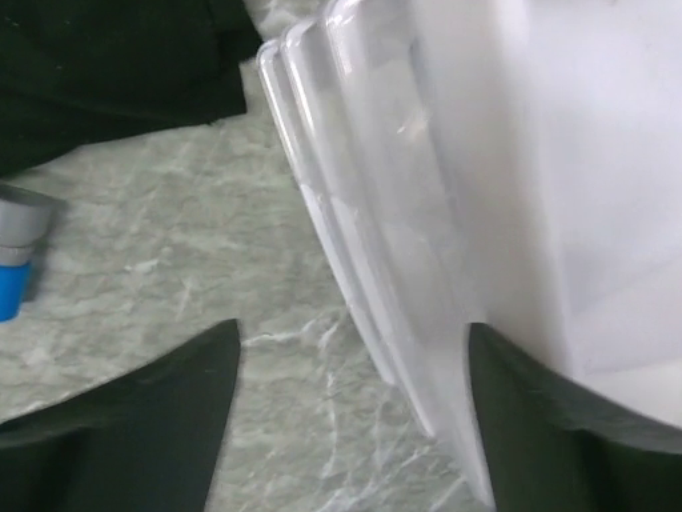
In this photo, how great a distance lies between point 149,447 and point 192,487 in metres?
0.025

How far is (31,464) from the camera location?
0.196 ft

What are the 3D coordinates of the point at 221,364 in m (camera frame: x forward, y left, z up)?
(0.130, 0.029, -0.027)

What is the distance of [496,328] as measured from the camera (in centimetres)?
14.1

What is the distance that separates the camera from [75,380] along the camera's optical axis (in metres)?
0.312

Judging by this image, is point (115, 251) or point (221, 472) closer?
point (115, 251)

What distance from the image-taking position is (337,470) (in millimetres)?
383

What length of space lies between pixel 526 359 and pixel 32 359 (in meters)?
0.291

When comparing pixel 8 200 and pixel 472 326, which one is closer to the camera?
pixel 472 326

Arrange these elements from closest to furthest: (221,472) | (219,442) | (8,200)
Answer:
(219,442) → (8,200) → (221,472)

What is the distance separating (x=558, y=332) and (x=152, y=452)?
92 millimetres

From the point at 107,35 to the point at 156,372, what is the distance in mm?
202

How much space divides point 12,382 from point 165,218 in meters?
0.126

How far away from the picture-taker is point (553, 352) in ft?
0.407

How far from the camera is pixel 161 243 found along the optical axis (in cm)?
30.6

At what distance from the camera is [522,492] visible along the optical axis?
0.295 feet

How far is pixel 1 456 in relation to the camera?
56mm

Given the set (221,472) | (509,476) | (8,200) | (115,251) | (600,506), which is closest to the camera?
(600,506)

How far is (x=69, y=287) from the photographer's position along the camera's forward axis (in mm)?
298

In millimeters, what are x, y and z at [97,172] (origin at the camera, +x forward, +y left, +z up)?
(288, 130, 44)

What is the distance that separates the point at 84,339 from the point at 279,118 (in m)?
0.170

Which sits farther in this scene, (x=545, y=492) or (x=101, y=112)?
(x=101, y=112)

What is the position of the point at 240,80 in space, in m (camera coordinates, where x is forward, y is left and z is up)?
(0.293, 0.055, 0.096)
